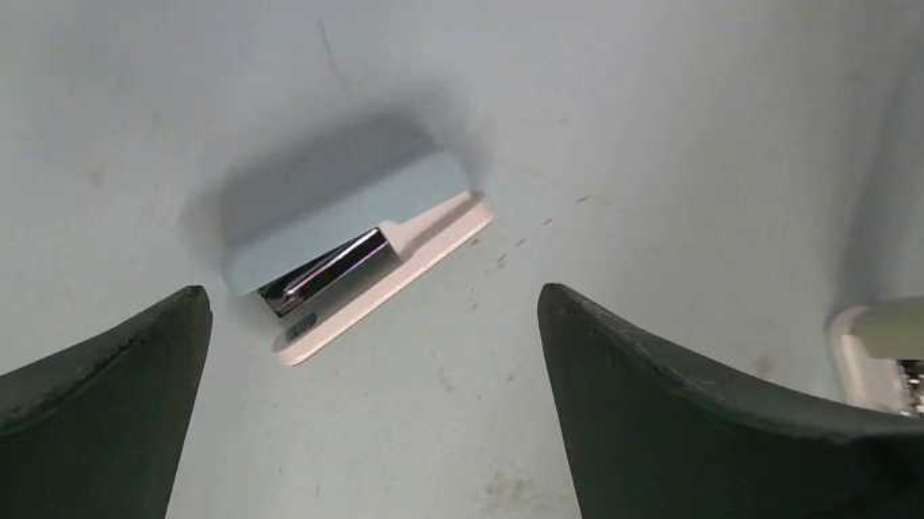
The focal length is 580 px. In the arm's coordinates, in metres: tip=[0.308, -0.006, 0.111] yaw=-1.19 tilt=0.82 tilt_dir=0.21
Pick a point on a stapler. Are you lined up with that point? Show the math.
Stapler: at (388, 206)
Going straight down, the gripper lands at: (340, 260)
Offset right in the image ~ 0.019 m
Offset up in the image ~ 0.020 m
Image right, in the arm's axes = (cos(yaw), sin(yaw)) = (cos(-1.19), sin(-1.19)) = (0.372, -0.928)
Image up, in the arm's axes = (-sin(yaw), cos(yaw)) = (0.928, 0.372)
Move = offset right * image right + offset up * image up = 0.019 * (0.372, -0.928) + 0.020 * (0.928, 0.372) = (0.026, -0.010) m
New position = tip + move = (0.308, -0.006) + (0.026, -0.010) = (0.334, -0.016) m
Length of the move = sqrt(0.026**2 + (-0.010)**2) = 0.028 m
Lined up (within 0.02 m)? 0.028 >= 0.02, so no
